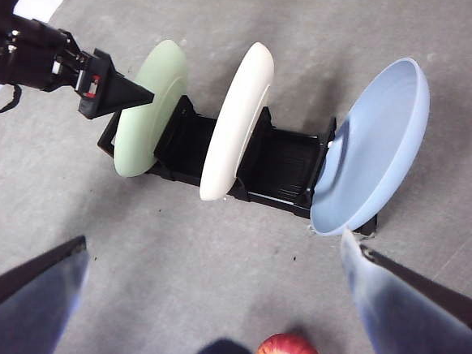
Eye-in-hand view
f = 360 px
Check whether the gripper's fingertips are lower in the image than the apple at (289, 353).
No.
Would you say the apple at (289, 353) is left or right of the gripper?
From what I can see, right.
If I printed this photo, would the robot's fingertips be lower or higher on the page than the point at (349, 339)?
The robot's fingertips are higher in the photo.
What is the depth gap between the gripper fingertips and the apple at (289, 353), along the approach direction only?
155 millimeters forward.
